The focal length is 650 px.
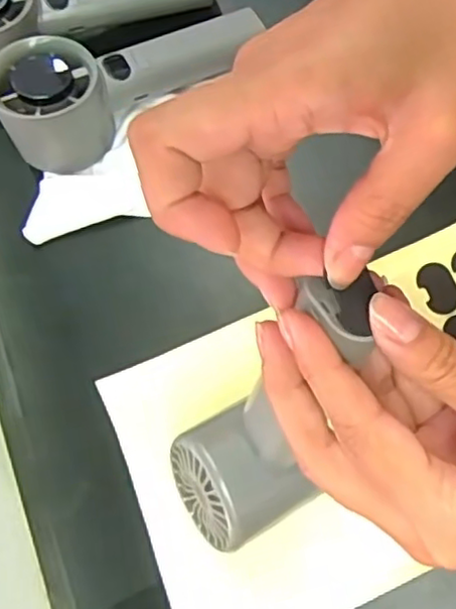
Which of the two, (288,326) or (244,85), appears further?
(288,326)

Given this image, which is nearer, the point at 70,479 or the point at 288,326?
the point at 288,326

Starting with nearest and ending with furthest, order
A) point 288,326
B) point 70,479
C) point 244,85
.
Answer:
point 244,85 < point 288,326 < point 70,479

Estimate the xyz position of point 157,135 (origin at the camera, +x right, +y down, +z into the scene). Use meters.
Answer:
(-0.017, -0.044, 0.166)

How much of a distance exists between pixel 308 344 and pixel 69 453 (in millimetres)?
205

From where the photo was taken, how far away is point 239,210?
19.7 cm

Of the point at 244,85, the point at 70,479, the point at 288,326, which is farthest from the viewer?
the point at 70,479

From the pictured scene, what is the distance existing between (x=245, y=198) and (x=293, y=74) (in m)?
0.046

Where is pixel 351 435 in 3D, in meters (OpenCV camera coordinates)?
(0.038, 0.038, 0.196)

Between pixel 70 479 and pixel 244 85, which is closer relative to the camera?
pixel 244 85

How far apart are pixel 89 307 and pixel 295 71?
251 mm

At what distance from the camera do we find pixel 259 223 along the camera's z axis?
20.0 centimetres

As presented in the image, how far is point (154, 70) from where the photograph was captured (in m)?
0.374

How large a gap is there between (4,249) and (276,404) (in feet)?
0.771

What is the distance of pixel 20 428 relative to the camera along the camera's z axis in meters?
0.376

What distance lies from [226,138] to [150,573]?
0.849 ft

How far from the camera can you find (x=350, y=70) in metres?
0.159

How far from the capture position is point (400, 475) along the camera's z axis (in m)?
0.193

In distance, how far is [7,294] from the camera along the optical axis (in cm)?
39.1

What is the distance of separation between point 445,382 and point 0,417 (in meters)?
0.260

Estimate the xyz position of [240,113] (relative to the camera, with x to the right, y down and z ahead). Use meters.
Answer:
(0.003, -0.050, 0.164)

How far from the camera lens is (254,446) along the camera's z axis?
0.963ft

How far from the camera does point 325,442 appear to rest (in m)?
0.217
